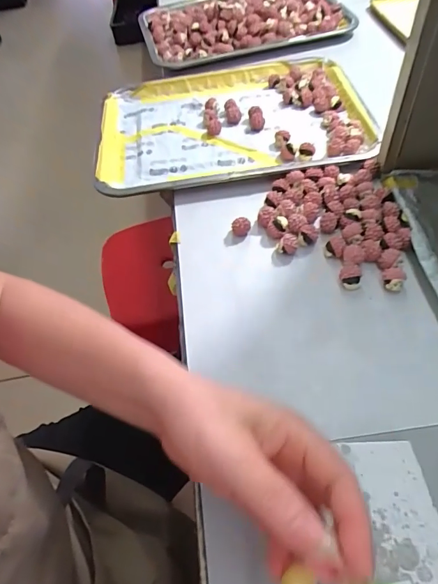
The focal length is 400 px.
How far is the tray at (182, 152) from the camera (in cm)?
55.6
